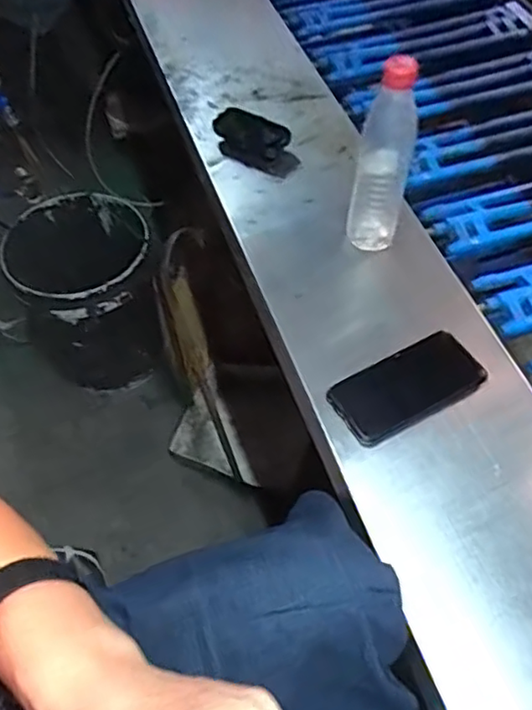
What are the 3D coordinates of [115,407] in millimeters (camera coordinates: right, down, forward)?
(-368, 129, 1548)

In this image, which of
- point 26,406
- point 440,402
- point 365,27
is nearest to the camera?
point 440,402

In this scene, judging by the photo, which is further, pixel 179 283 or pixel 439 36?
pixel 179 283

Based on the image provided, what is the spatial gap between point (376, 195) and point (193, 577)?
498 millimetres

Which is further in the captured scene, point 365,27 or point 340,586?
point 365,27

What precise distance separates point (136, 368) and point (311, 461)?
0.48 meters

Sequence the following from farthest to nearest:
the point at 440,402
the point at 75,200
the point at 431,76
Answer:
the point at 75,200 → the point at 431,76 → the point at 440,402

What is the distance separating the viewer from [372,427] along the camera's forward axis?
0.67m

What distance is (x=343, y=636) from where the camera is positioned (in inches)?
20.20

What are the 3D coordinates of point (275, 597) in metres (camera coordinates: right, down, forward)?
(0.007, 0.192, 0.498)

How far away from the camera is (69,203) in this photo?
1.43 metres

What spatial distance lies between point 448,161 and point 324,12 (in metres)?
0.45

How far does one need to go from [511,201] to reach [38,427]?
45.33 inches

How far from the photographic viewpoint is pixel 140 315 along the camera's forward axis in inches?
53.79

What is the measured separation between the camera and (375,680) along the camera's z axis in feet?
1.73

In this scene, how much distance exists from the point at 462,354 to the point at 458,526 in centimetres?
20.0

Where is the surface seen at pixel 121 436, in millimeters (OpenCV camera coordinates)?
(-344, 194, 1510)

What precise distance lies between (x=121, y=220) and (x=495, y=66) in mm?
781

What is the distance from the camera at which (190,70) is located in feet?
3.40

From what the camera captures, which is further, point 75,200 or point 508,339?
point 75,200

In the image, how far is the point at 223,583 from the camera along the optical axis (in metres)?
0.51

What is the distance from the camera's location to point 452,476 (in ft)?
2.10

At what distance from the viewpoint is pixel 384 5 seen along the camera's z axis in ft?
4.21
